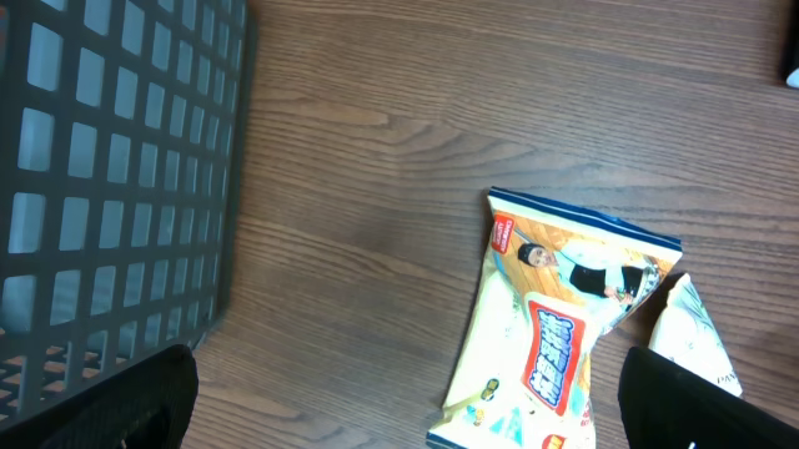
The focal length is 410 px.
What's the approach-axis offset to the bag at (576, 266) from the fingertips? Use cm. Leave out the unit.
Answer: 17.4
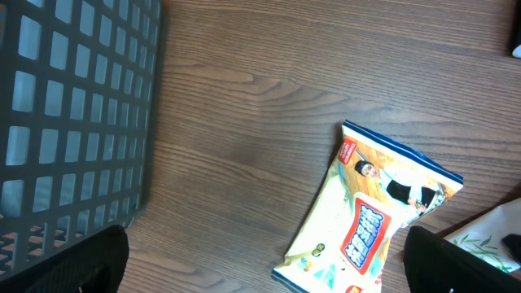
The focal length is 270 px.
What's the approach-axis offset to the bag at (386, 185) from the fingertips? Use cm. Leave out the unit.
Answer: 16.5
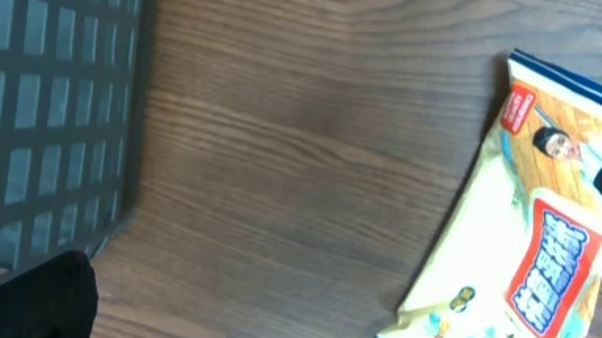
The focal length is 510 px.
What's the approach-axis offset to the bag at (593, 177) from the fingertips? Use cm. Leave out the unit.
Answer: 16.4
